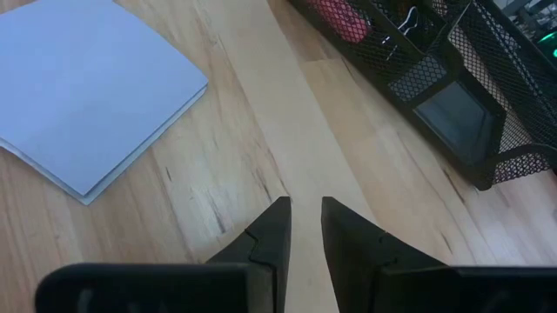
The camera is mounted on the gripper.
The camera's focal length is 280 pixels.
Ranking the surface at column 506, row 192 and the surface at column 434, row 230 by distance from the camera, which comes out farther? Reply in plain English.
The surface at column 506, row 192.

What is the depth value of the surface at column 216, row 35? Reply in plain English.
Close to 15.9cm.

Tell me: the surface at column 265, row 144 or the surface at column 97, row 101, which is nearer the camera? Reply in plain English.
The surface at column 97, row 101, it seems.

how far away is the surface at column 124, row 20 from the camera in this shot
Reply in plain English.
The camera is 13.6cm from the surface at column 124, row 20.

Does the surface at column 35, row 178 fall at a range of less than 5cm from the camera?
No.

